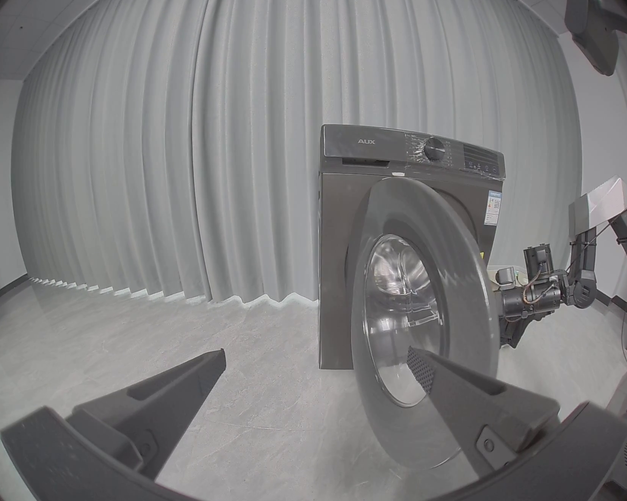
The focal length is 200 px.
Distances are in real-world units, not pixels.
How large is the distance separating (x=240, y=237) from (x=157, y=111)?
2.939ft

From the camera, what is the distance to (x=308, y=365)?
2.406 ft

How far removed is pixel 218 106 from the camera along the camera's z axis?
82.8cm

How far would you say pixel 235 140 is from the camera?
889 millimetres

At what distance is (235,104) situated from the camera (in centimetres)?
82.3

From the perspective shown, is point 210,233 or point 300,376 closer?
point 300,376

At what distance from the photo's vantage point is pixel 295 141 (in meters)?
0.908

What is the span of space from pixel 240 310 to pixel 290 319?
1.021 feet

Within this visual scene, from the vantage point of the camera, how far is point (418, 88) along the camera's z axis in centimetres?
77.8

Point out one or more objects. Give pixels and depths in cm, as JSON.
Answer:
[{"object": "floor", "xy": [175, 341], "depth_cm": 79.4}]

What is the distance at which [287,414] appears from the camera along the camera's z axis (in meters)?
0.526

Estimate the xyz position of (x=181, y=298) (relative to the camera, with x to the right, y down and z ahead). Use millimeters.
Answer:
(-886, 320, 1153)

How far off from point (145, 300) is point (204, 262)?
0.614 m

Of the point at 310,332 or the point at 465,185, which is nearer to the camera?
the point at 465,185

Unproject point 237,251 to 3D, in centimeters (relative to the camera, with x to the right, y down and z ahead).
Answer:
(-41.9, 0.4, 105.0)

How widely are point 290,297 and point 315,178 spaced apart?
71.3 centimetres

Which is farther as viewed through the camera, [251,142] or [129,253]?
[129,253]

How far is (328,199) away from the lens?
494 mm
